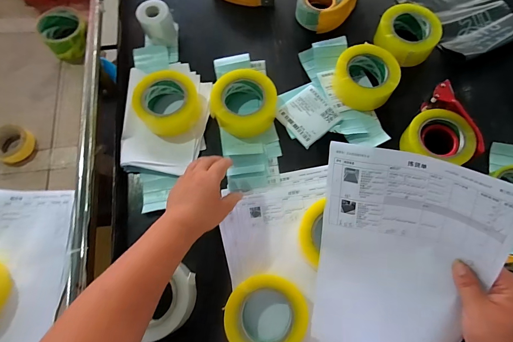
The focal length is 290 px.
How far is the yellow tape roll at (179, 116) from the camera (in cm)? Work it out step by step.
Endpoints: (131, 104), (202, 104)
Physical size ≈ 14.4 cm
Apparent size = 202 − 131 = 71 px
Distance from the camera = focal length × physical size ÷ apparent size = 290 × 14.4 ÷ 71 = 58.8 cm
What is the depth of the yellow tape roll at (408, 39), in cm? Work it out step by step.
Endpoints: (384, 12), (431, 52)
Physical size ≈ 14.1 cm
Apparent size = √((431 − 384)² + (52 − 12)²) = 62 px
Distance from the camera = focal length × physical size ÷ apparent size = 290 × 14.1 ÷ 62 = 66.0 cm
